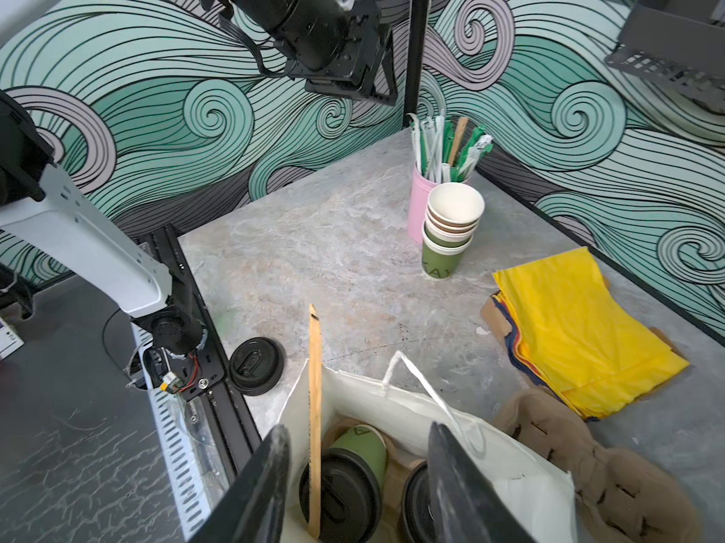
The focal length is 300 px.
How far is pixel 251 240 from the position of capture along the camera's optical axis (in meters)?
0.681

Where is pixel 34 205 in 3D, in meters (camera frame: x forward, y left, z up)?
(0.271, 0.305, 0.057)

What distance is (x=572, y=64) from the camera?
568 mm

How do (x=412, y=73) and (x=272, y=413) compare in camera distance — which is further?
(x=412, y=73)

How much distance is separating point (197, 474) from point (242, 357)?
0.529 feet

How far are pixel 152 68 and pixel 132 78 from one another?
0.038m

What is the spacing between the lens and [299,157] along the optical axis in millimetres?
826

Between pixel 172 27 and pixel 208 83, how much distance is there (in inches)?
3.79

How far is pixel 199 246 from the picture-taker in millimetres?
671

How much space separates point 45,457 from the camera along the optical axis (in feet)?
1.457

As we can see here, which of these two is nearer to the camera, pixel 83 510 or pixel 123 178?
pixel 83 510

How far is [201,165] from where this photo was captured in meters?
0.687

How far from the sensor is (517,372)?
52.9cm

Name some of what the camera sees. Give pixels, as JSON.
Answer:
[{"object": "white paper bag", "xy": [380, 391]}, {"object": "leaning wooden stick", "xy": [314, 409]}]

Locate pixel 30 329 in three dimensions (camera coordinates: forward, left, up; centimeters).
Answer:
(55.7, 63.2, -10.2)

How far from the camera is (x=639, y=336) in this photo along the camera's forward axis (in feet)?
1.682

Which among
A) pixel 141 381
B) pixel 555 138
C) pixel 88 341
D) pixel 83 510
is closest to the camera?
pixel 83 510

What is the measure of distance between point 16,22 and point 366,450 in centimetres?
45.7
